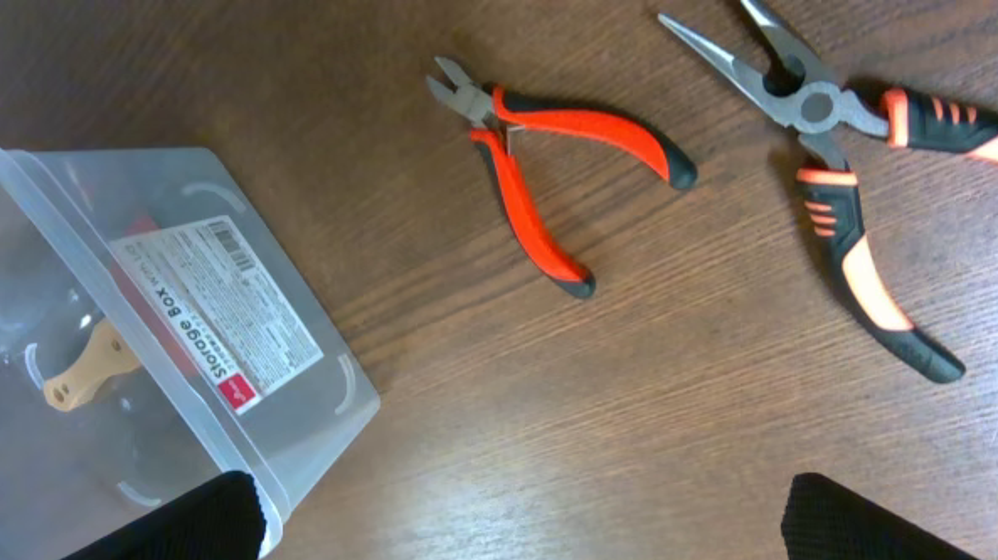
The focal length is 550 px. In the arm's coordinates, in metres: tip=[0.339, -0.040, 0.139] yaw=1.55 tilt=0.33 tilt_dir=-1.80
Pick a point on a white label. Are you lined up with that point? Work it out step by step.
White label: at (194, 268)
Going straight down, the gripper lands at: (637, 263)
Error right in the image: about -0.179 m
Error up in the image: about -0.004 m
Image right, in the arm's axes = (cos(yaw), sin(yaw)) = (cos(1.55), sin(1.55)) = (0.021, 1.000)
Image up, in the arm's axes = (-sin(yaw), cos(yaw)) = (-1.000, 0.021)
Move = error right * image right + error up * image up = -0.179 * (0.021, 1.000) + (-0.004) * (-1.000, 0.021) = (0.000, -0.179) m
Target = tip + move = (0.339, -0.040) + (0.000, -0.179) = (0.339, -0.219) m
Length of the move = sqrt(0.000^2 + (-0.179)^2) = 0.179 m
Lined up (within 0.02 m)? 0.179 >= 0.02, so no
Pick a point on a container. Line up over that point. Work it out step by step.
Container: at (175, 375)
Going straight down, the gripper lands at: (637, 263)
Error right in the image: about -0.156 m
Error up in the image: about -0.033 m
Image right, in the arm's axes = (cos(yaw), sin(yaw)) = (cos(1.55), sin(1.55)) = (0.021, 1.000)
Image up, in the arm's axes = (-sin(yaw), cos(yaw)) = (-1.000, 0.021)
Move = error right * image right + error up * image up = -0.156 * (0.021, 1.000) + (-0.033) * (-1.000, 0.021) = (0.030, -0.157) m
Target = tip + move = (0.339, -0.040) + (0.030, -0.157) = (0.369, -0.197) m
Length of the move = sqrt(0.030^2 + (-0.157)^2) = 0.160 m
Lined up already (within 0.02 m)? 0.160 >= 0.02, so no
